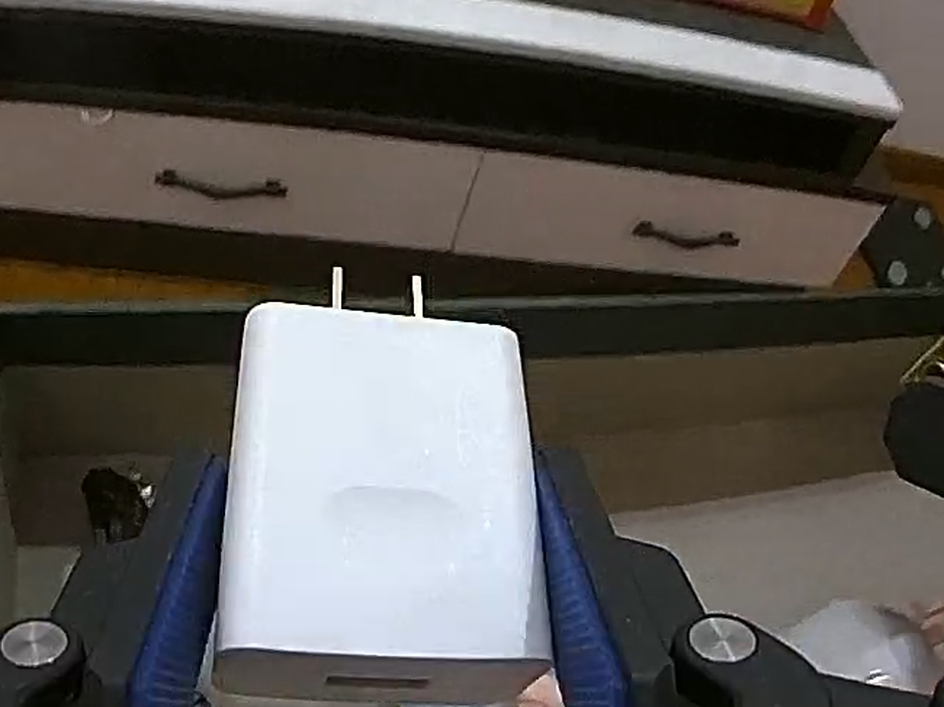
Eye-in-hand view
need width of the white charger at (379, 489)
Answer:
About 3.8 centimetres.
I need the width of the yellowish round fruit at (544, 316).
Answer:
Not in this picture.
